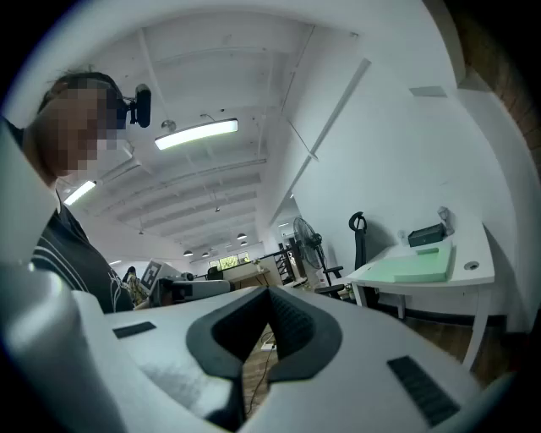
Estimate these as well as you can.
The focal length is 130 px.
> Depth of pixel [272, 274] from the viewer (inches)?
110.3in
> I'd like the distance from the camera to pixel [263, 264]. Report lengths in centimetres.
277.3cm
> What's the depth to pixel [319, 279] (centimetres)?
246.0cm
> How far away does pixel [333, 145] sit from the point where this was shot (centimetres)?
121.8cm
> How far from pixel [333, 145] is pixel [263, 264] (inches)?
100.7in
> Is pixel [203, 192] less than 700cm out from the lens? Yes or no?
yes
